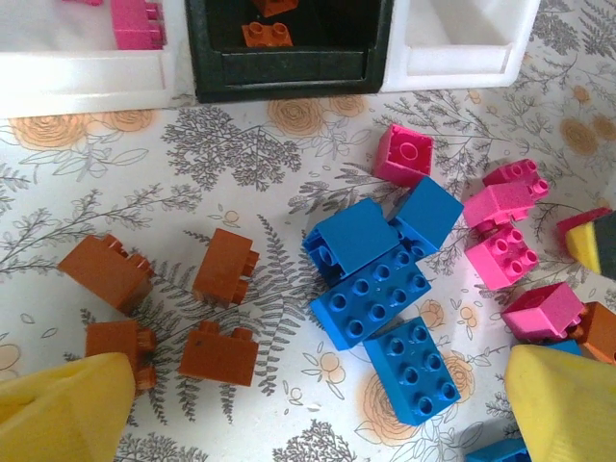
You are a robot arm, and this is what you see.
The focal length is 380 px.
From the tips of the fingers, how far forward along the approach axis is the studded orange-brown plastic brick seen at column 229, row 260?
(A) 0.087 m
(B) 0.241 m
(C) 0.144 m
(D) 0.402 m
(A)
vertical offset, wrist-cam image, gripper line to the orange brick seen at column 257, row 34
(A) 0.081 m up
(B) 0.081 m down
(A)
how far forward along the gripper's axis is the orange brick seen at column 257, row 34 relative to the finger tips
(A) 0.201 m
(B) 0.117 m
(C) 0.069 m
(A)
